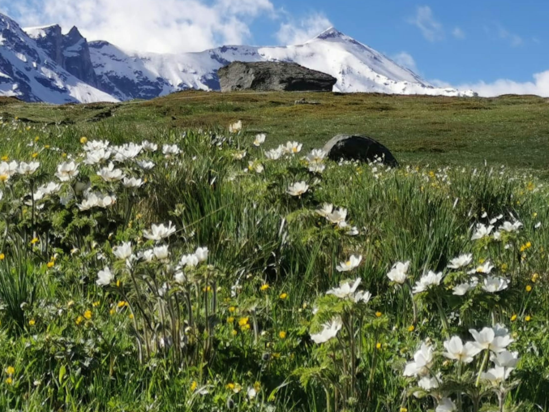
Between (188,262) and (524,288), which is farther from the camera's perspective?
(524,288)

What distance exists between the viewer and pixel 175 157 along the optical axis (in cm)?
696

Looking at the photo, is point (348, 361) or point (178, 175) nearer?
point (348, 361)

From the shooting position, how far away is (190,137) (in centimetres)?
983

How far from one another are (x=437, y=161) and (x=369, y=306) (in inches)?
895

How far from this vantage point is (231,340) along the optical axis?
12.3ft

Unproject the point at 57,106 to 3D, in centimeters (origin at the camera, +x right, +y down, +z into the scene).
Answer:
(-1630, -750, 5402)

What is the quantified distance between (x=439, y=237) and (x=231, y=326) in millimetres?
2124

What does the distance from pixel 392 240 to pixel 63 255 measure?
7.84ft

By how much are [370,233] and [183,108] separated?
47.1m

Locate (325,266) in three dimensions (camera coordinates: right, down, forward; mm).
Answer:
(357, 430, 5153)

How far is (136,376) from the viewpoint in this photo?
10.9 ft

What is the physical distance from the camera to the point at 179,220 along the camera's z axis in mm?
5912

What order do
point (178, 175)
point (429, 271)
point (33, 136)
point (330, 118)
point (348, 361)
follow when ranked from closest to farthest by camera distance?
point (348, 361) < point (429, 271) < point (178, 175) < point (33, 136) < point (330, 118)

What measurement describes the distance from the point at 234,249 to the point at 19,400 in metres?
2.48

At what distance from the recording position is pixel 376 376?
3607 millimetres

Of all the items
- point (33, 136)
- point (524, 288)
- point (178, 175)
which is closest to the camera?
point (524, 288)

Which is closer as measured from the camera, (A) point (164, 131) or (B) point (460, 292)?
(B) point (460, 292)

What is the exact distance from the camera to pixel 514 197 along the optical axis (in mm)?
8063

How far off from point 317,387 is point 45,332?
138 cm

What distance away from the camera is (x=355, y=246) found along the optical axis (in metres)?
5.48

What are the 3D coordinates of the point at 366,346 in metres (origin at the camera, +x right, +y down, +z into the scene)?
(0.48, 0.74, 3.87)

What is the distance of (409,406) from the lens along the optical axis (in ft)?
10.7
